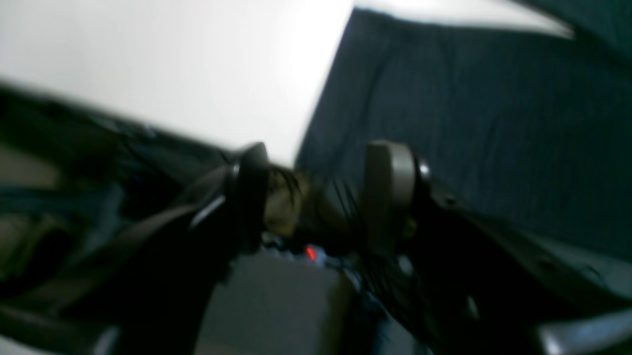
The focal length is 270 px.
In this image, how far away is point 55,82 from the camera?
0.474 ft

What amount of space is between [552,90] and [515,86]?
2.1 cm

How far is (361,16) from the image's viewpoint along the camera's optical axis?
0.153 m

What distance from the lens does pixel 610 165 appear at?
14.3 centimetres

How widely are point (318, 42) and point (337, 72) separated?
0.022 meters

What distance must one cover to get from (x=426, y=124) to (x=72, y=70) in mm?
197

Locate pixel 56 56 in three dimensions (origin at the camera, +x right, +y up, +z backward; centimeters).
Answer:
(-14.9, 6.9, -14.7)

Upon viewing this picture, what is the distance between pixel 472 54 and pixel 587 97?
0.069 meters

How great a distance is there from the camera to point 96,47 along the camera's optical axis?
14.9cm

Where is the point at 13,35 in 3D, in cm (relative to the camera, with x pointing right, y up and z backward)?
(-17.8, 8.4, -15.0)

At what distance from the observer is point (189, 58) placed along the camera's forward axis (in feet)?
0.486

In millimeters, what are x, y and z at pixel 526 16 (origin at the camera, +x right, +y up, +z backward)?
(121, 97, -156)

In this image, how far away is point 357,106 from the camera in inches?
5.69

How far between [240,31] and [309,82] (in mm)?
50

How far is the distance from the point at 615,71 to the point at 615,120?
1.21 inches

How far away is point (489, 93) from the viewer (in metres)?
0.147

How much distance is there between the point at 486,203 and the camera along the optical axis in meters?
0.137

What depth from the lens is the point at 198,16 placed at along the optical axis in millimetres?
153
